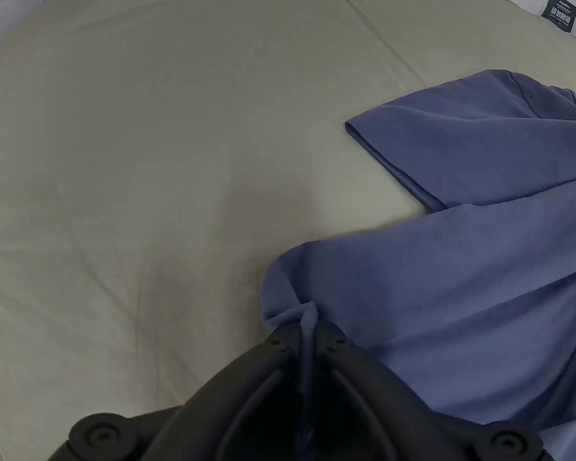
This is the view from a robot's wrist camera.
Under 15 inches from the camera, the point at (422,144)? Yes.
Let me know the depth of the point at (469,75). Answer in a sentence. Measured from the camera, the point at (469,75) is 8.3 inches away.
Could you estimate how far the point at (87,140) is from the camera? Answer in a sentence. The camera sees the point at (87,140) at a depth of 6.6 inches.
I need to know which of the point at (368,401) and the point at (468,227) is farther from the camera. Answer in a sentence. Of the point at (368,401) and the point at (468,227), the one farther from the camera is the point at (468,227).
